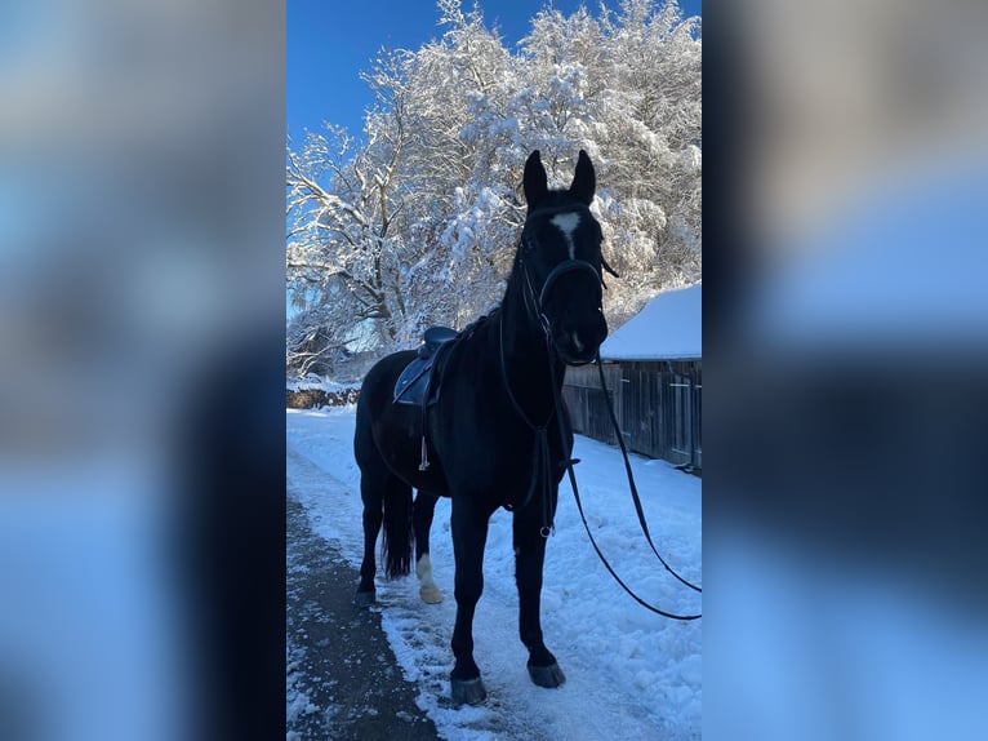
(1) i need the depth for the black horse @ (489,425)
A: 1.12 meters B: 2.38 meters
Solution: B
